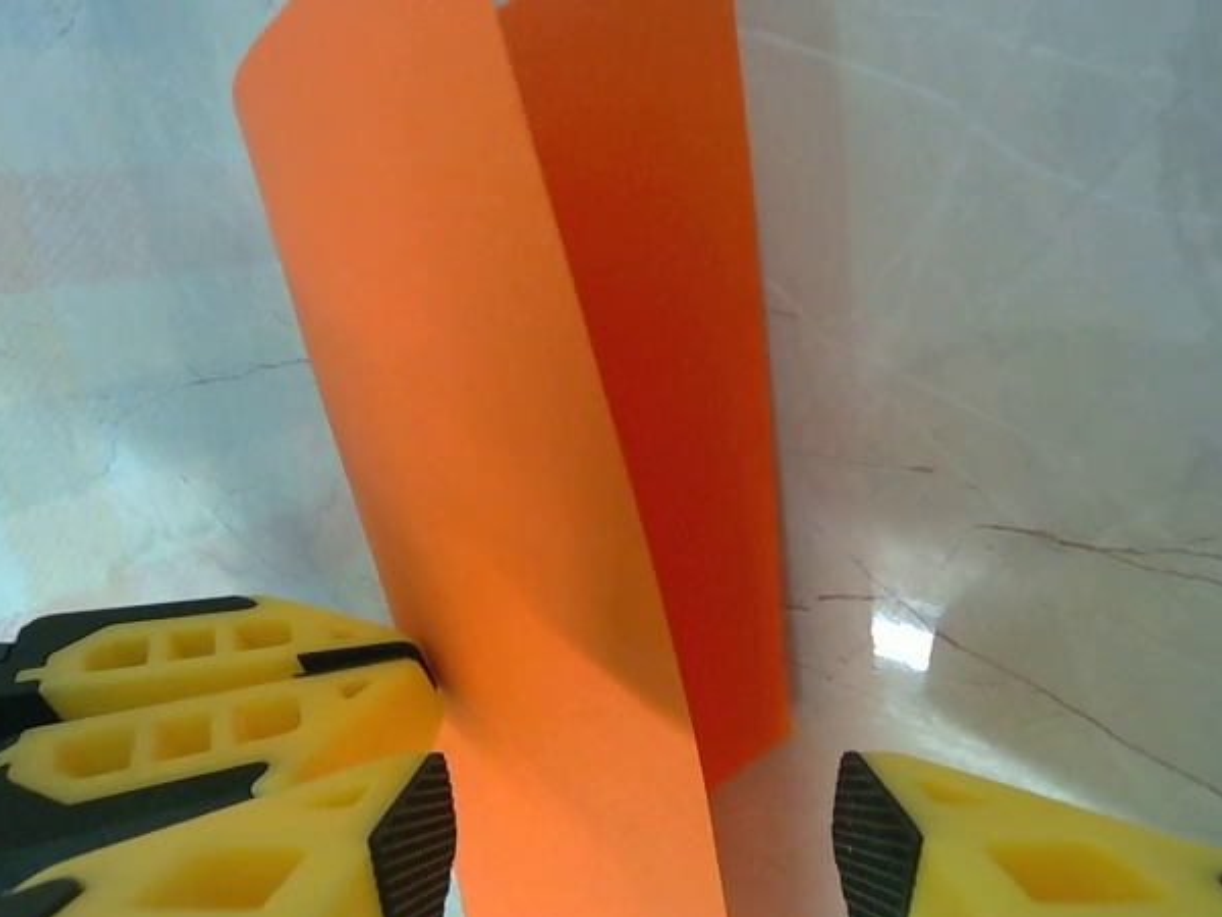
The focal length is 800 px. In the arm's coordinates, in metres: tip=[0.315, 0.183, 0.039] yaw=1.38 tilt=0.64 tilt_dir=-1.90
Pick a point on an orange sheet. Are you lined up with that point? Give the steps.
Orange sheet: at (642, 121)
Spot straight below the gripper: (749, 688)
Error right in the image ≈ -0.015 m
Error up in the image ≈ 0.072 m
Image right, in the arm's axes = (cos(yaw), sin(yaw)) = (cos(1.38), sin(1.38)) = (0.190, 0.982)
Image up, in the arm's axes = (-sin(yaw), cos(yaw)) = (-0.982, 0.190)
Move = error right * image right + error up * image up = -0.015 * (0.190, 0.982) + 0.072 * (-0.982, 0.190) = (-0.074, -0.001) m
Goal = tip + move = (0.315, 0.183) + (-0.074, -0.001) = (0.241, 0.182) m
Distance to move = sqrt((-0.074)^2 + (-0.001)^2) = 0.074 m
Lined up (within 0.02 m)? 0.074 >= 0.02, so no
